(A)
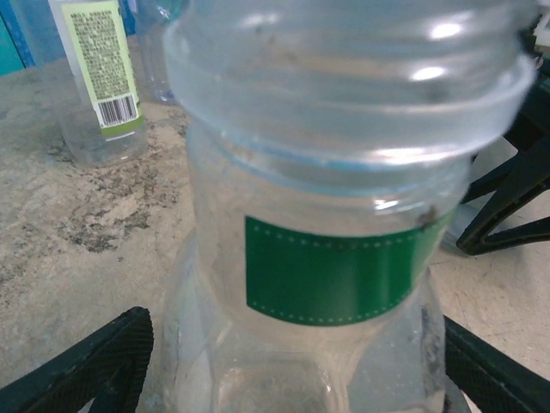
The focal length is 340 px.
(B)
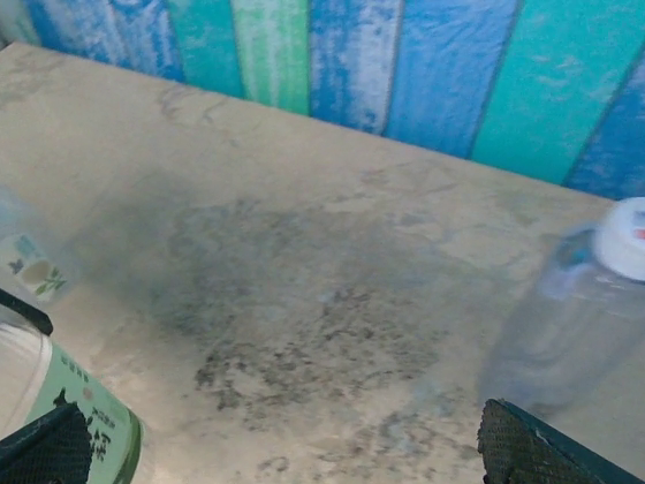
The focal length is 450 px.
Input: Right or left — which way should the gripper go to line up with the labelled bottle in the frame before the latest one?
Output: left
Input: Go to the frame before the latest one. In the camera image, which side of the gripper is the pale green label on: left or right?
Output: left
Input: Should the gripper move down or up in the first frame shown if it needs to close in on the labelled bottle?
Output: up
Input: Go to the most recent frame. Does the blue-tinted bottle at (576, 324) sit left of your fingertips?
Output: no
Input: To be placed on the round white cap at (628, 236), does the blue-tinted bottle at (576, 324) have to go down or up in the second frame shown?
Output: up
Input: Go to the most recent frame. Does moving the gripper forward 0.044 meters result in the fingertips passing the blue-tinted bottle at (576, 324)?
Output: no
